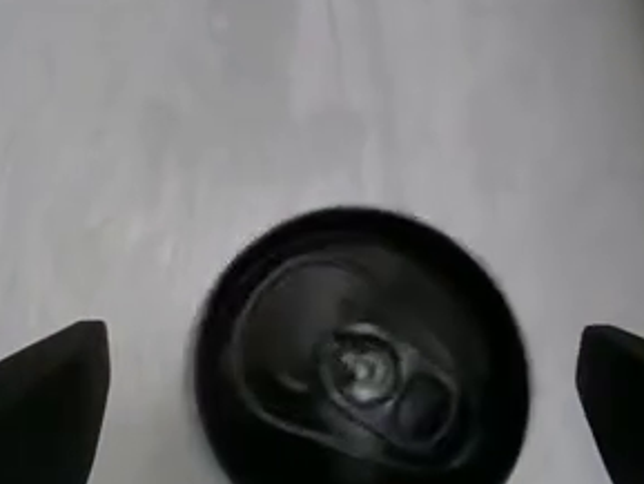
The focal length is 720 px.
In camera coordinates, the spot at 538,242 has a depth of 31.1 cm.
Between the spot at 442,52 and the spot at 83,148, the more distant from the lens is the spot at 442,52.
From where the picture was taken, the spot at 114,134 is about 29.1 cm away.
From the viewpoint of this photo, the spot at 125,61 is 30.3 cm away.
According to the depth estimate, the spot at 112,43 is 30.5 cm from the camera.
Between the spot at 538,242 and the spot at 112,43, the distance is 19.9 cm.
